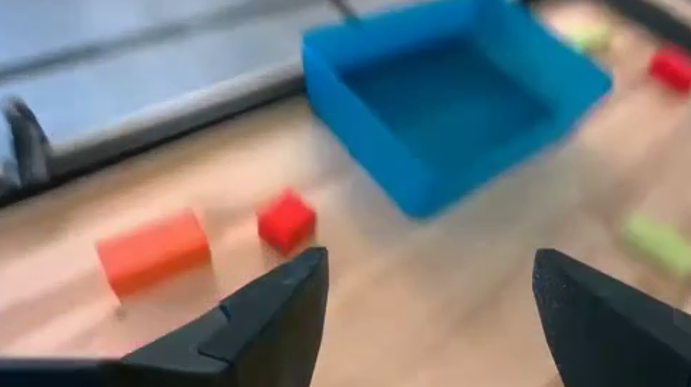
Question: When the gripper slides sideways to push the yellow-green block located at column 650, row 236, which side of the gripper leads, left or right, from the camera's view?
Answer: right

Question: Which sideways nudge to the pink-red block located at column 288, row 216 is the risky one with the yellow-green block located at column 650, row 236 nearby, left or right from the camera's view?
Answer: right

